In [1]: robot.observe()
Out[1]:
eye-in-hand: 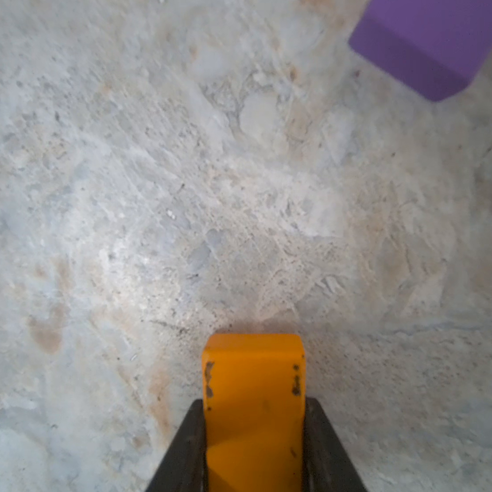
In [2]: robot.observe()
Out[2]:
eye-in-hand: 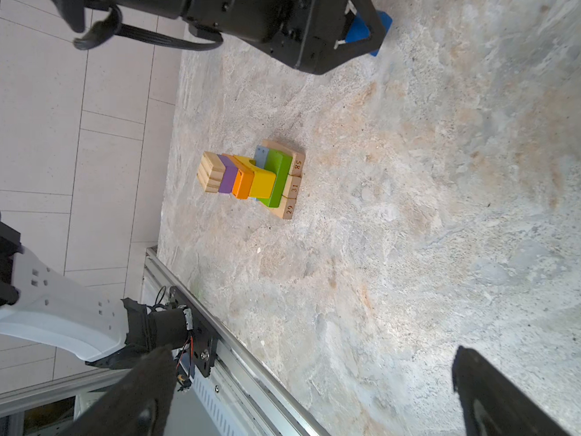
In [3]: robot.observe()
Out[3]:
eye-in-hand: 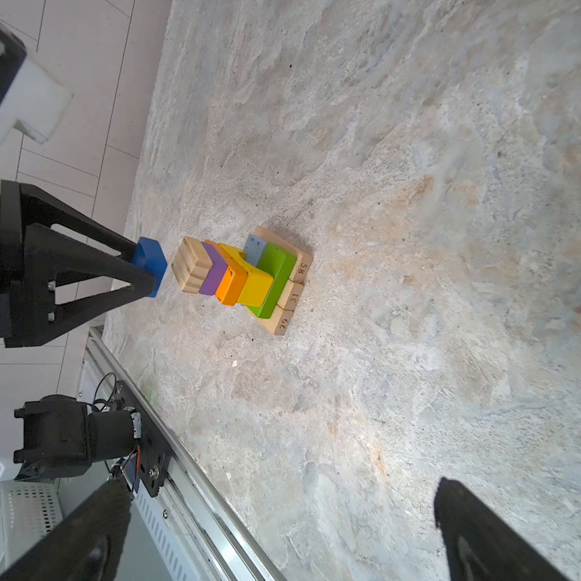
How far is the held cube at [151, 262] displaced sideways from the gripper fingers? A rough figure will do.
left 9 cm
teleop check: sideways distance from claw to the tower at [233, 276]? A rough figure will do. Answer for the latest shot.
left 3 cm
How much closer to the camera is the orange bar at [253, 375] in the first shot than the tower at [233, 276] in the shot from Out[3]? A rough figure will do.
18 cm
